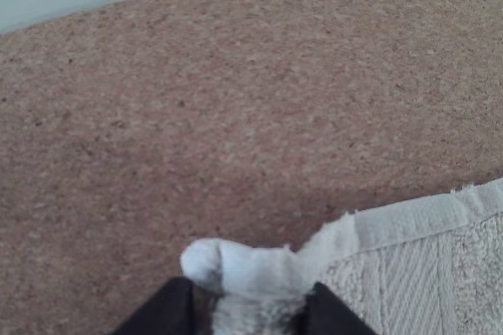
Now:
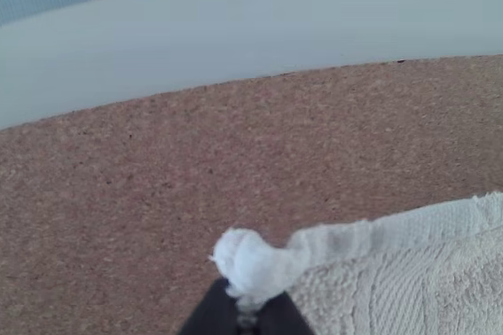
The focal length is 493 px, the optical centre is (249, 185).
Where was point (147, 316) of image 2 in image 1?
[90, 318]
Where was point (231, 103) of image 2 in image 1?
[211, 10]
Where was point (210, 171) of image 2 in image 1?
[181, 103]
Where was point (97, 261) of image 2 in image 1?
[20, 238]
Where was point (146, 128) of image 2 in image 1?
[92, 48]
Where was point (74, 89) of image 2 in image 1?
[5, 7]
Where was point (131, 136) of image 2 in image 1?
[72, 59]
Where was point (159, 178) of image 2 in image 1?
[107, 115]
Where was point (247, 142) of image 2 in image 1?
[236, 62]
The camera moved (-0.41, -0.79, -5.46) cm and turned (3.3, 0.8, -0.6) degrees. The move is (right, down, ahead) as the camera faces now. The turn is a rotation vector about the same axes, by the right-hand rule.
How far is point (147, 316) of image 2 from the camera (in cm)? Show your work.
Match in image 1: (90, 318)
Lens distortion: too large to triangulate
Depth ≈ 15.4 cm
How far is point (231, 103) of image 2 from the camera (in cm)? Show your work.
Match in image 1: (211, 10)
Lens distortion: too large to triangulate
Depth ≈ 17.3 cm
